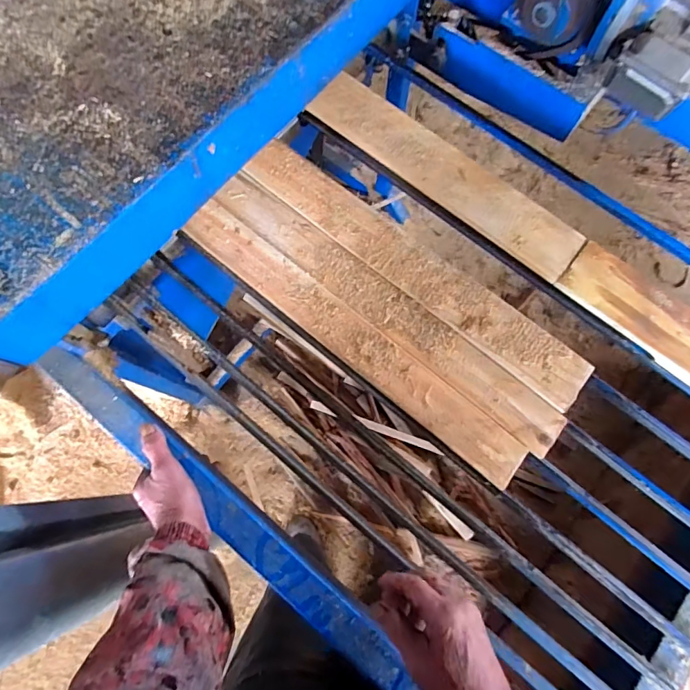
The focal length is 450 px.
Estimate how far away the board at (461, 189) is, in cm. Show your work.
Endpoints: (323, 89), (572, 262)
Actual size: about 38.7 cm
Size in the image = sqrt((572 - 323)^2 + (262 - 89)^2) = 303 px
Depth = focal length * actual size / size in the image = 450 * 38.7 / 303 = 57.5 cm
